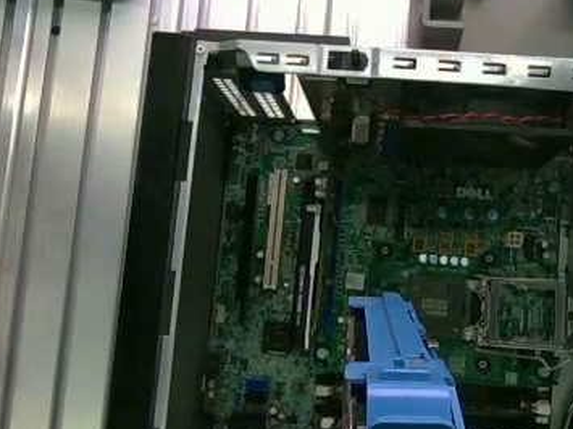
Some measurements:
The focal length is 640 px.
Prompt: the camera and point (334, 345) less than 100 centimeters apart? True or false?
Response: True.

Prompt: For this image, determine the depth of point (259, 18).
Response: Approximately 51.4 centimeters.

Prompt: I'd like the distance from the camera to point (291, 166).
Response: Approximately 47.5 centimeters.

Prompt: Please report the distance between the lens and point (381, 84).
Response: It's about 32.7 centimeters away.

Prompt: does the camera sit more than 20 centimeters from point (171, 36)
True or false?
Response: True.

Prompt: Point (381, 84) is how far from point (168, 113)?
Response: They're about 10.8 centimeters apart.

